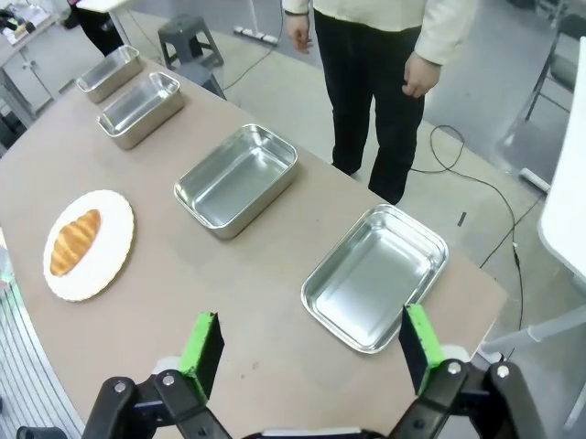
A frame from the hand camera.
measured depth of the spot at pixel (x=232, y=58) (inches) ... 89
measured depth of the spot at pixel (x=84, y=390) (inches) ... 16
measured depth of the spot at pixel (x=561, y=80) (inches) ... 51
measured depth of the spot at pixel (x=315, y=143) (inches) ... 69
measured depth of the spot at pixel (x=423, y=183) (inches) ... 61
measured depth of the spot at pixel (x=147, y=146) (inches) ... 25
